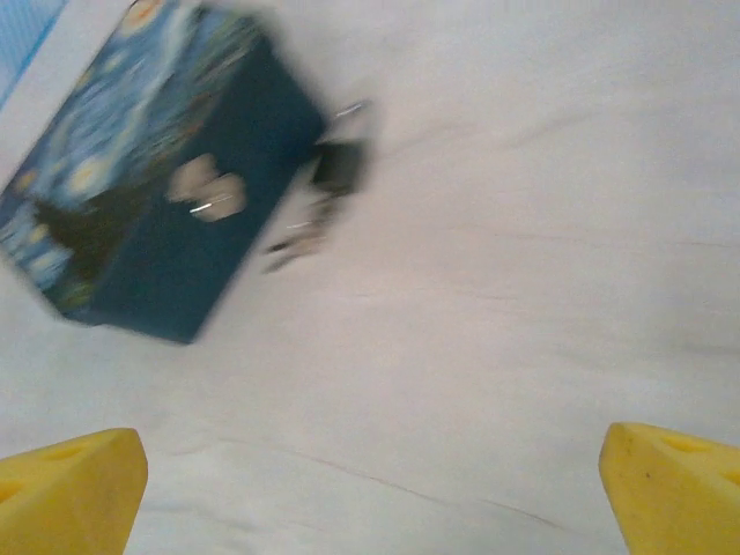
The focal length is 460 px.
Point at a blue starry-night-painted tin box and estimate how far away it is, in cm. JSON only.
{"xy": [134, 208], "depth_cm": 20.5}
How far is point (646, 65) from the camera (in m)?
0.205
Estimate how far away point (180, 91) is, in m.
0.220
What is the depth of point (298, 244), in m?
0.255
